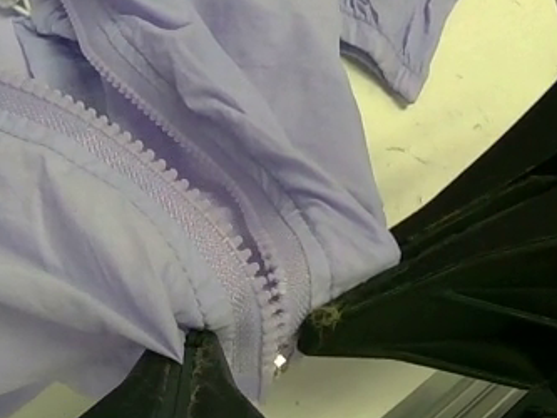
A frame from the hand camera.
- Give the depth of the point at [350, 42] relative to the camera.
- 421 mm
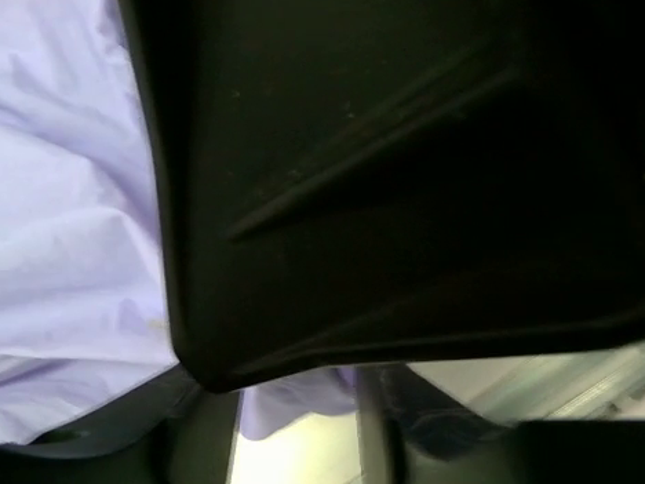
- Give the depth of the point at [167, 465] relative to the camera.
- 75 mm
